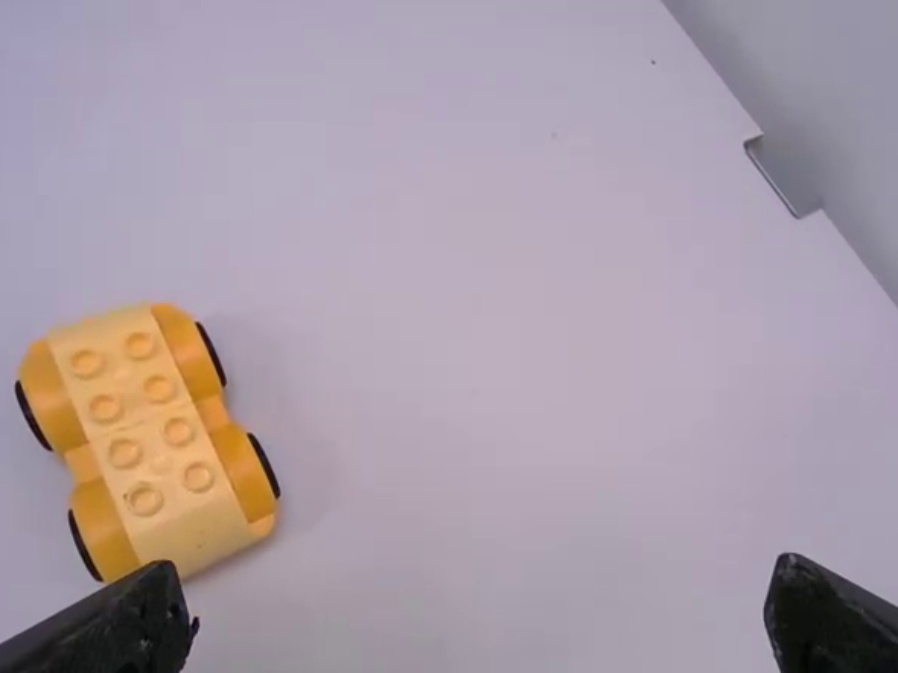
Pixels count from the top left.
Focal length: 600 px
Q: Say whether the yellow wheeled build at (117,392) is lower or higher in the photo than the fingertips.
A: higher
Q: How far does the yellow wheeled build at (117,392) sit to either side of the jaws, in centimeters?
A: 11.1 centimeters to the left
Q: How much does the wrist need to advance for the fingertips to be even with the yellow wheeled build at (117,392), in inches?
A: approximately 3.6 inches
